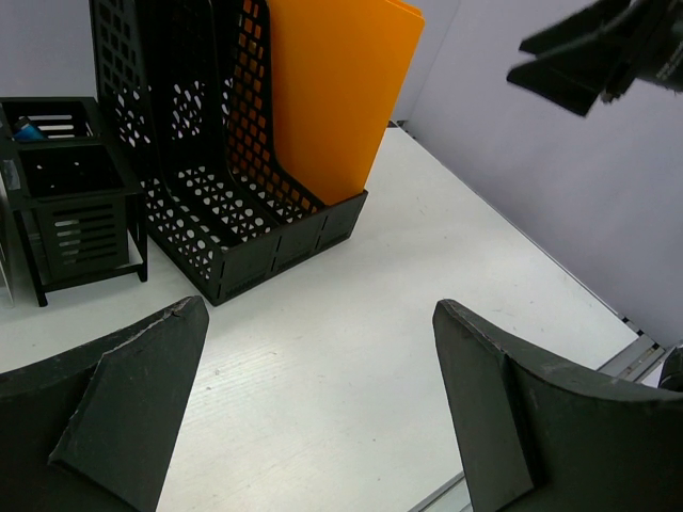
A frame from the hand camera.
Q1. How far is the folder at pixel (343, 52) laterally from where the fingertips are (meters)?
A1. 0.013 meters right.

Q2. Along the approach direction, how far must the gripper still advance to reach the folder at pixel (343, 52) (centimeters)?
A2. Around 41.1 centimeters.

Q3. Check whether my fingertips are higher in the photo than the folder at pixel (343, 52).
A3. No.

